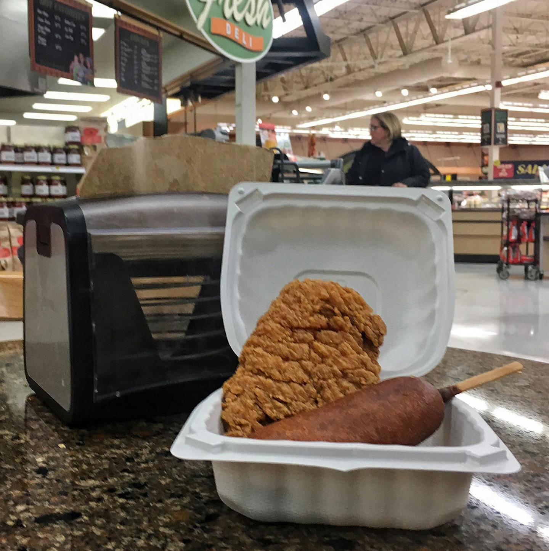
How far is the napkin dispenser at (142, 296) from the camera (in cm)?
75.5
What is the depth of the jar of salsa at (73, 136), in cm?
455.9
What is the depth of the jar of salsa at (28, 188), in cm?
446.9
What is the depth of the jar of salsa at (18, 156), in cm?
433.6
